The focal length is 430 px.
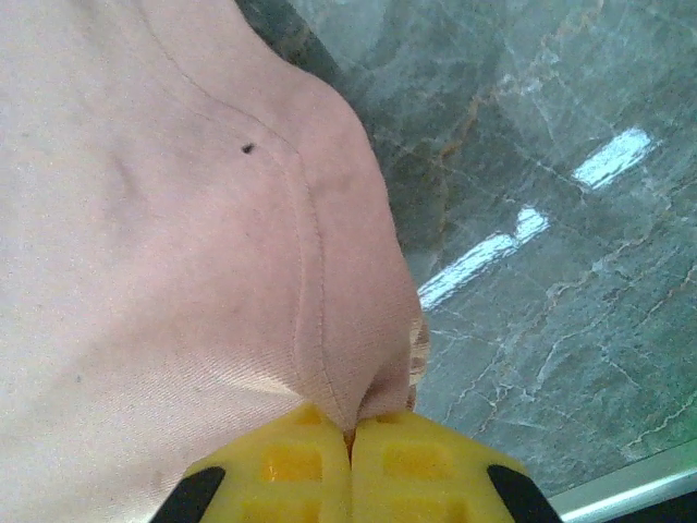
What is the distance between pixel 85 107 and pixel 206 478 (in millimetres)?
110

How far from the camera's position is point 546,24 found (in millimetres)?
96

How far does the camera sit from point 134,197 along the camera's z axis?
0.415 feet

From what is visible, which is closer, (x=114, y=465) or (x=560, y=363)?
(x=560, y=363)

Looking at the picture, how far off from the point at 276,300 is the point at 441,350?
59mm

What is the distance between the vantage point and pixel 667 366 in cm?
12.9

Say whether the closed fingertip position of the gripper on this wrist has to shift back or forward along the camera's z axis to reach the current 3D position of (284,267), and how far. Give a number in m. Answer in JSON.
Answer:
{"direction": "forward", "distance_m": 0.019}

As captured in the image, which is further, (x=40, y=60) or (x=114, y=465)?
(x=114, y=465)

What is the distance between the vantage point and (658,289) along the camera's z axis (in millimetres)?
119

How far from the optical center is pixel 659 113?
100 mm

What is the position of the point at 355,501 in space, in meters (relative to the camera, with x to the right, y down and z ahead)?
(0.000, 0.032, 0.056)

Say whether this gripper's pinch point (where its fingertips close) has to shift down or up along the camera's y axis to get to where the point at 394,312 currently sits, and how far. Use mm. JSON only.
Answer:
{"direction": "up", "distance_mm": 23}

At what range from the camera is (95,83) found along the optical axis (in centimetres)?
11.7

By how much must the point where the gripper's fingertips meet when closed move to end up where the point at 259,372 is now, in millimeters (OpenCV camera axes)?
(-27, -3, 27)

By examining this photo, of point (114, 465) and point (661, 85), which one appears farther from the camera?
point (114, 465)

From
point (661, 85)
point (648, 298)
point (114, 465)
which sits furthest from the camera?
point (114, 465)

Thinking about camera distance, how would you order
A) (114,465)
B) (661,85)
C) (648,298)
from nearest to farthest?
1. (661,85)
2. (648,298)
3. (114,465)

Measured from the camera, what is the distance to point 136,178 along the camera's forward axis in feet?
0.407

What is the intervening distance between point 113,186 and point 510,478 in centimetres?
12.7

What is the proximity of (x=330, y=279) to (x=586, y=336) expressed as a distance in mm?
85

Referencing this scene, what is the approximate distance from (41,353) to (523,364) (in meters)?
0.175

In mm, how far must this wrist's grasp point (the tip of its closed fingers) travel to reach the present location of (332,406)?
11

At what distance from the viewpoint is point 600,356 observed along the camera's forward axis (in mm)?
131

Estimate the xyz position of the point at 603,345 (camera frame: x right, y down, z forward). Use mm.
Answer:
(77, 27, 129)

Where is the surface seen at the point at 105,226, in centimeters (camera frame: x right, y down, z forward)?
(-7.8, -1.0, 13.3)

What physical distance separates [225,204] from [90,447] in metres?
0.124

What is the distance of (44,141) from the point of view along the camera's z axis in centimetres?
12.7
